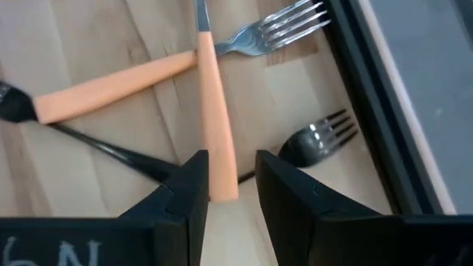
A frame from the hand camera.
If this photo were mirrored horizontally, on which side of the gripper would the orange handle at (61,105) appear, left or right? right
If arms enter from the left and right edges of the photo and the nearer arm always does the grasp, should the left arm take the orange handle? yes
